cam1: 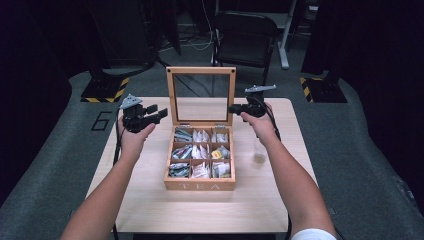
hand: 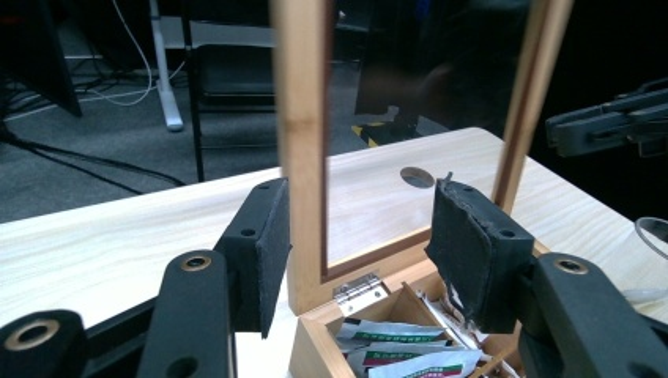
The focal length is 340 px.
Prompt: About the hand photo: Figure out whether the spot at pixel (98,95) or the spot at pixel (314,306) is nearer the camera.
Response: the spot at pixel (314,306)

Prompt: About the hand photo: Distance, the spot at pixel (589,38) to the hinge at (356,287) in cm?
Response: 101.7 centimeters

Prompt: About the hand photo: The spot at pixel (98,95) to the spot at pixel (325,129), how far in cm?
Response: 200.1 centimeters

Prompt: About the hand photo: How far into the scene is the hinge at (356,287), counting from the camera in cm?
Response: 23.5 centimeters

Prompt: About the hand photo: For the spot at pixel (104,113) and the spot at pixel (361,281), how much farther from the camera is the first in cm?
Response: 137.7 centimeters

